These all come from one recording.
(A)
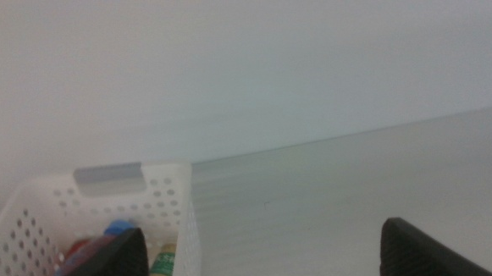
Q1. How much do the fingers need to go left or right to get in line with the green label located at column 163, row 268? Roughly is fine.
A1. 0.10 m left

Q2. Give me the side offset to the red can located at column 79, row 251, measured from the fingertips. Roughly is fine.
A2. 0.19 m left

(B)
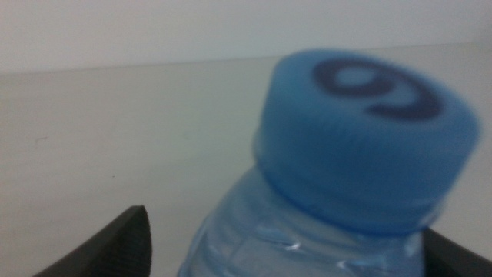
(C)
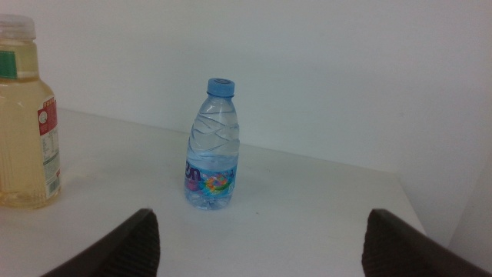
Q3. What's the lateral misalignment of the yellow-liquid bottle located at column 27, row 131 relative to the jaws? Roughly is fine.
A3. 0.24 m left

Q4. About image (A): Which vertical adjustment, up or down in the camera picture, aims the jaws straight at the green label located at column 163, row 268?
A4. Down

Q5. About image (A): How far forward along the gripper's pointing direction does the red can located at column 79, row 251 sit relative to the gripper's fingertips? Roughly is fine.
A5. Roughly 0.24 m

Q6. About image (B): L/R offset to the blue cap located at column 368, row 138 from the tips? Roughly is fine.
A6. 0.12 m right

